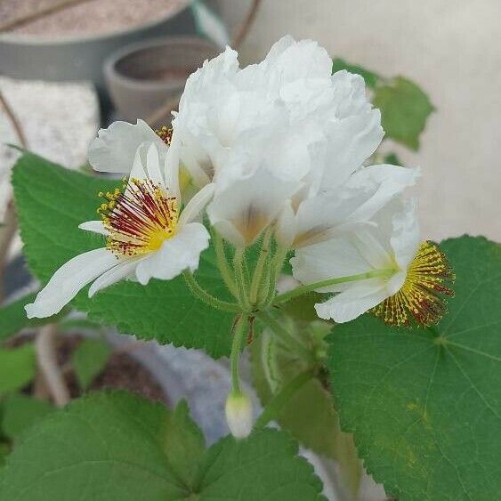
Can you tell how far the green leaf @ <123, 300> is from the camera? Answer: ~34.4 centimetres
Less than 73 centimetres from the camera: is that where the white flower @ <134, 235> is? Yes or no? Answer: yes
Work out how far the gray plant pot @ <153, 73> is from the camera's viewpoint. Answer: ~112.8 centimetres
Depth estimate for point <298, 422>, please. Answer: ~43.3 centimetres
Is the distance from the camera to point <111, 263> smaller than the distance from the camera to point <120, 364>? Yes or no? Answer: yes
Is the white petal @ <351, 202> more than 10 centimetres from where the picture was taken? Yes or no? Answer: yes
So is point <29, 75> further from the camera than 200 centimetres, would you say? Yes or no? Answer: no
